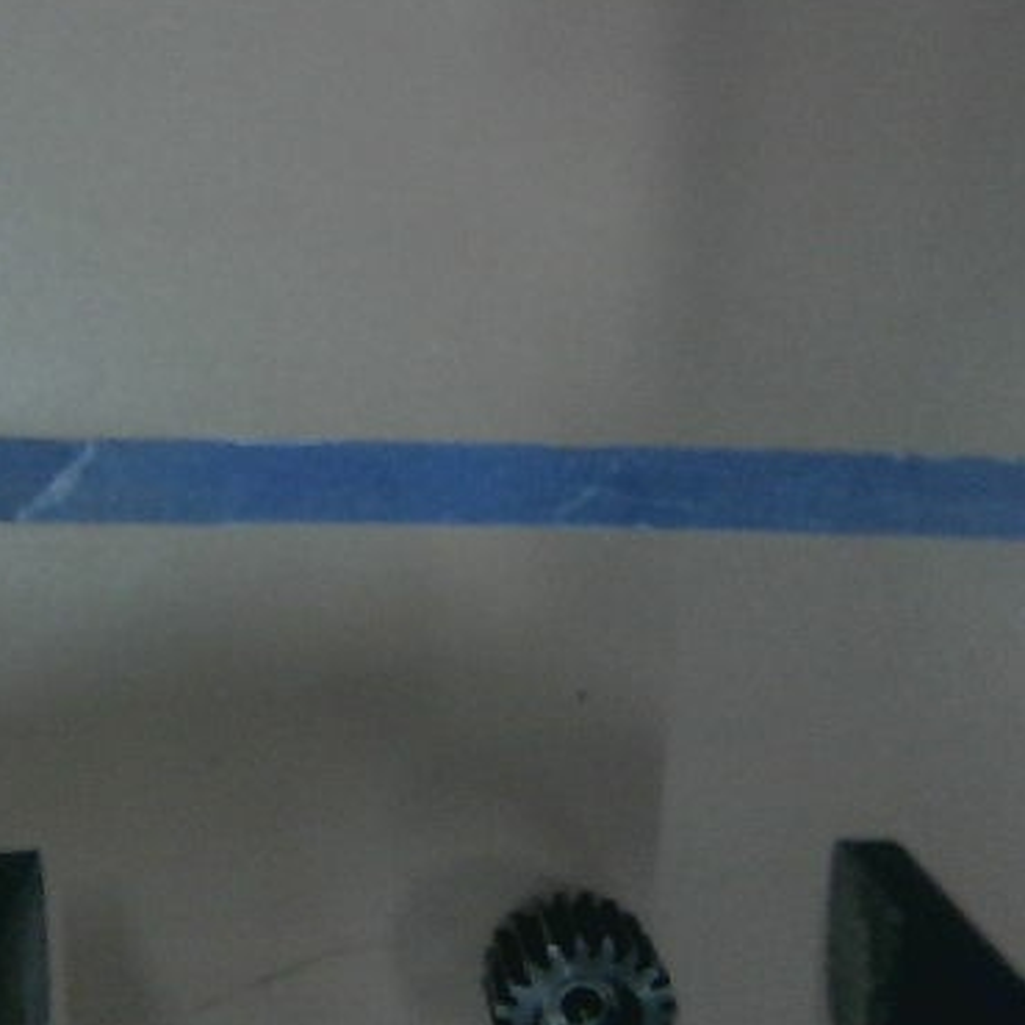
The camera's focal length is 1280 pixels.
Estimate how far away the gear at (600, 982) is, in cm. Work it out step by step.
Actual size ~ 2.2 cm
Edge pixels: (486, 982), (669, 982)
Size in pixels = 669 - 486 = 183 px
Depth = focal length * actual size / size in pixels = 1280 * 2.2 / 183 = 15.4 cm
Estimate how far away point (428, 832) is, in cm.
15.8
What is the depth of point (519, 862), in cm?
15.9
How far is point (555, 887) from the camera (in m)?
0.159
